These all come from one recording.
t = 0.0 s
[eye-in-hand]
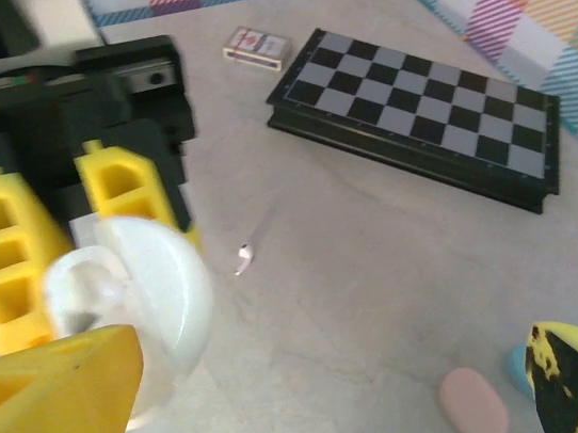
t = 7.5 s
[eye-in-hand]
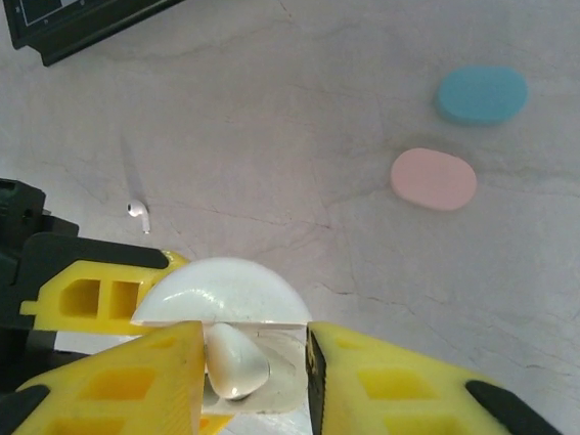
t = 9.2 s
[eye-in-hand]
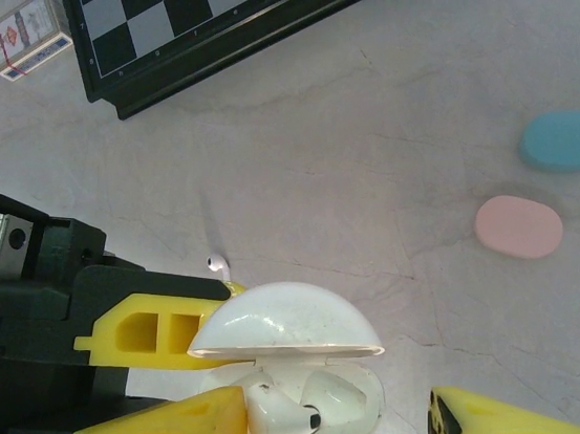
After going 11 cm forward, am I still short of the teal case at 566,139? yep
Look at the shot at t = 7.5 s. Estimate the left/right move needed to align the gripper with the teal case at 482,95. 16.9 cm to the right
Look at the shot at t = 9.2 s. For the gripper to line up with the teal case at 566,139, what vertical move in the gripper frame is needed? 1.6 cm up
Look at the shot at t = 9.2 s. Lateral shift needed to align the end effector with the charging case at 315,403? 0.5 cm to the left
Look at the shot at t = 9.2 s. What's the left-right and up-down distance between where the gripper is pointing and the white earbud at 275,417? 1.5 cm to the left; 0.8 cm down
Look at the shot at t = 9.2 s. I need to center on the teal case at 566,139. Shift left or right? right
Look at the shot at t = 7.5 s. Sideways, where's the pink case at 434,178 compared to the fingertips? 13.4 cm to the right
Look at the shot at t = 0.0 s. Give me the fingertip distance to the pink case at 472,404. 31.0 cm
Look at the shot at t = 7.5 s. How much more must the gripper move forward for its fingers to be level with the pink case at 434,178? 19.9 cm
